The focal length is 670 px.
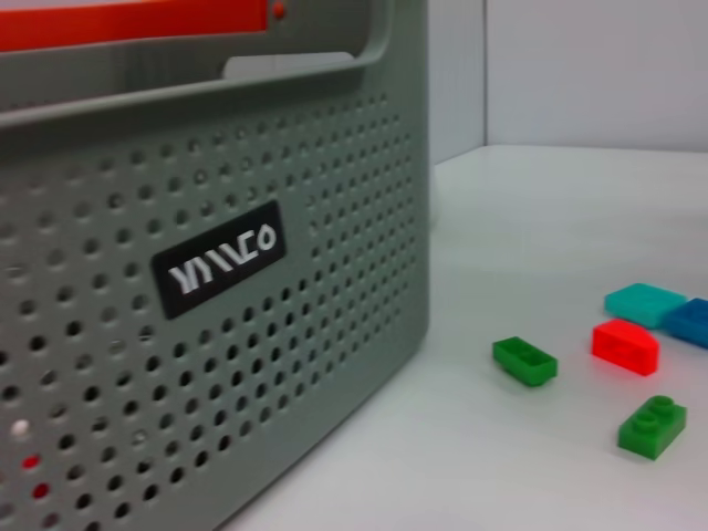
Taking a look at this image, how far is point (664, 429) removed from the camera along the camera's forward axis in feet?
0.893

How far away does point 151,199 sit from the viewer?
19.6 centimetres

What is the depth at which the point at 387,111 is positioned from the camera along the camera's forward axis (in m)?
0.294

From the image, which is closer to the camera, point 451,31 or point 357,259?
point 357,259

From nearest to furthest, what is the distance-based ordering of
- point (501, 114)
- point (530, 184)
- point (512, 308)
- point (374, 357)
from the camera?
point (374, 357) → point (512, 308) → point (530, 184) → point (501, 114)

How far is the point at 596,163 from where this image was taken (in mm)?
758

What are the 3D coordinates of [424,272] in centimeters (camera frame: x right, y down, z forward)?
(4.0, 0.1, 34.9)

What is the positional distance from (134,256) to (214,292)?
3.3 centimetres

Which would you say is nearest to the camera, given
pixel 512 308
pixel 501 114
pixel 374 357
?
pixel 374 357

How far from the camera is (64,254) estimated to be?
178 mm

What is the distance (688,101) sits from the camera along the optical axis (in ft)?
2.532

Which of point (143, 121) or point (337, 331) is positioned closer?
point (143, 121)

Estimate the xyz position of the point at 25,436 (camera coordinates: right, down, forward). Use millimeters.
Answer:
(-84, 43, 178)

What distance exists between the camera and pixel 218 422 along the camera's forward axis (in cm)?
23.4

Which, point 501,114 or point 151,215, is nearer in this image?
point 151,215

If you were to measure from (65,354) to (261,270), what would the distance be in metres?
0.074

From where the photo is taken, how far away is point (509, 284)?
0.449 m

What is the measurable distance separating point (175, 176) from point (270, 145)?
0.043 m

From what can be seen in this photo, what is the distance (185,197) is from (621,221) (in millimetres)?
445

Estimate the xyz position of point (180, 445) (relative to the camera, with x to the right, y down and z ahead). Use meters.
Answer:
(-0.054, 0.057, 0.219)

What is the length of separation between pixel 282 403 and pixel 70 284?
10.4 centimetres

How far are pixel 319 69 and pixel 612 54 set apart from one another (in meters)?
0.668

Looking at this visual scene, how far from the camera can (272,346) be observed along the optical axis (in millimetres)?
247
